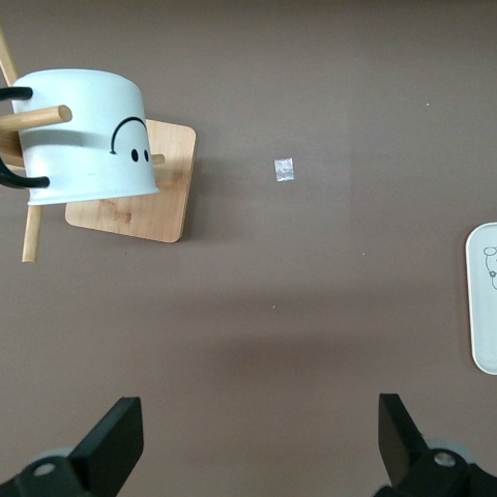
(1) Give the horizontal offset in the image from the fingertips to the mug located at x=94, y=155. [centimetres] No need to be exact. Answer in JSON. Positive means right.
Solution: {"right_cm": -12}
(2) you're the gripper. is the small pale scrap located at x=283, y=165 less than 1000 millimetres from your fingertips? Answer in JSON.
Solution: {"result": true}
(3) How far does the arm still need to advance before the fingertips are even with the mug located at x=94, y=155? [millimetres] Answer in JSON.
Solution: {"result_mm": 120}
